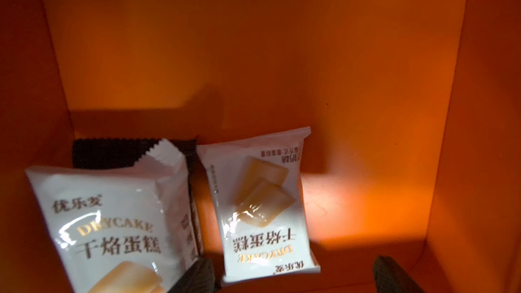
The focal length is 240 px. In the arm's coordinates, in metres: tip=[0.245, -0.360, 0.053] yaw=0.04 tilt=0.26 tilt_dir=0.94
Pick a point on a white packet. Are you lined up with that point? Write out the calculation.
White packet: at (253, 166)
Spot straight below the gripper: (287, 234)
Gap right in the image ≈ -0.015 m
Gap up in the image ≈ 0.033 m
Image right, in the arm's axes = (cos(yaw), sin(yaw)) = (cos(0.04), sin(0.04)) = (0.999, 0.040)
Image up, in the arm's axes = (-sin(yaw), cos(yaw)) = (-0.040, 0.999)
Move = gap right × image right + gap up × image up = -0.015 × (0.999, 0.040) + 0.033 × (-0.040, 0.999) = (-0.016, 0.032) m
Target = tip + move = (0.245, -0.360) + (-0.016, 0.032) = (0.229, -0.328) m
Distance to move = √((-0.016)² + 0.032²) = 0.036 m
Lined up (within 0.02 m)? 0.036 ≥ 0.02, so no
